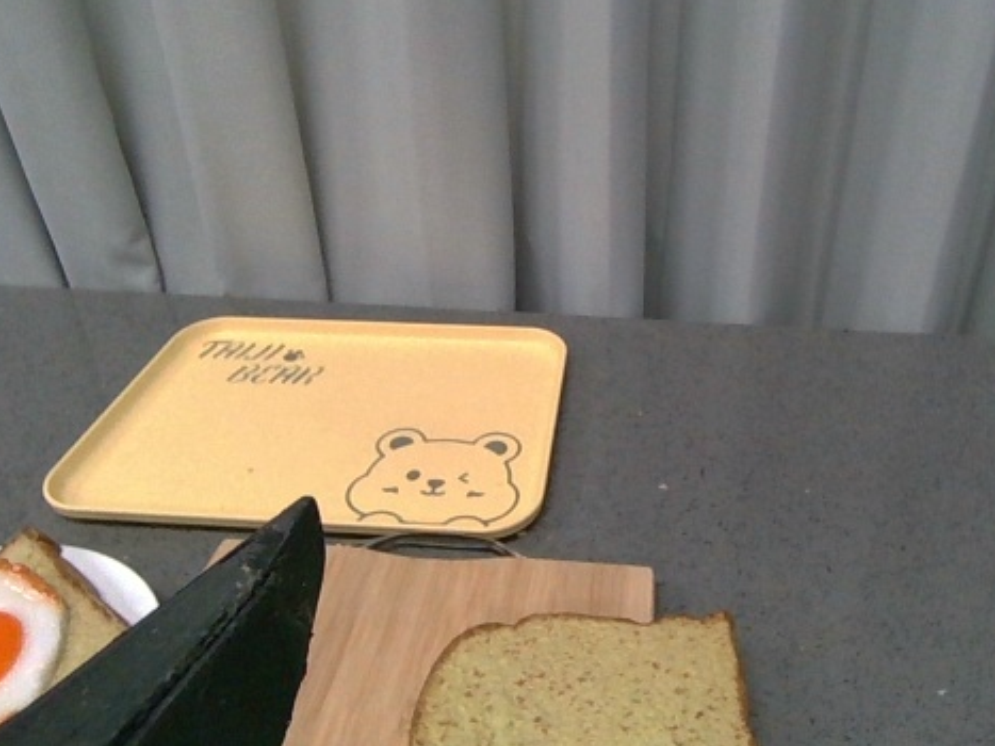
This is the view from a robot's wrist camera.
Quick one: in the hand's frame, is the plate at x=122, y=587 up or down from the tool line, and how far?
252 millimetres down
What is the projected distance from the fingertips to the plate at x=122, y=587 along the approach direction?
223 millimetres
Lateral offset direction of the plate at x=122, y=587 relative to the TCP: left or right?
Left
